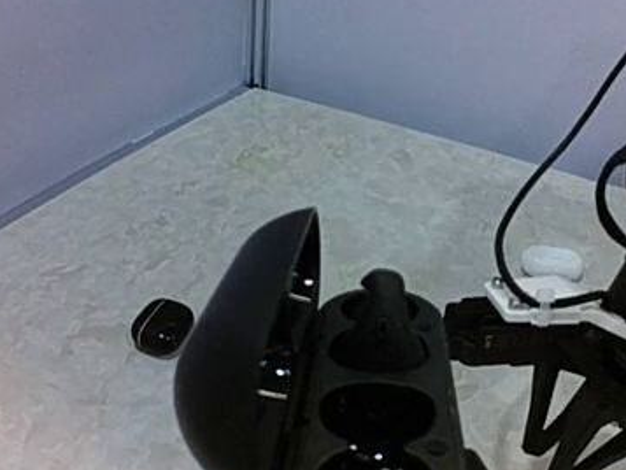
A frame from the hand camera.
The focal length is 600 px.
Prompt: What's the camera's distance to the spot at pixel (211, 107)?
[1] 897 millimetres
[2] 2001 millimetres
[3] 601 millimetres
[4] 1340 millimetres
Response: [1]

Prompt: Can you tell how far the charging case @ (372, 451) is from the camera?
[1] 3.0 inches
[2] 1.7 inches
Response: [1]

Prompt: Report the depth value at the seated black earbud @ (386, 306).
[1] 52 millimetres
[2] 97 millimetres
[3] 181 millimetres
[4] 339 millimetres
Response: [2]

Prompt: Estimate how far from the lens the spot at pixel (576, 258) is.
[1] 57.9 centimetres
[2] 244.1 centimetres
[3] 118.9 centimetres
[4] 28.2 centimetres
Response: [1]

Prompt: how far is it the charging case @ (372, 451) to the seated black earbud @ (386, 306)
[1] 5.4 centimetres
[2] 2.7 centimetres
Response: [2]

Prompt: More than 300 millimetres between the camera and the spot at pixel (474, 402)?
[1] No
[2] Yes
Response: [2]

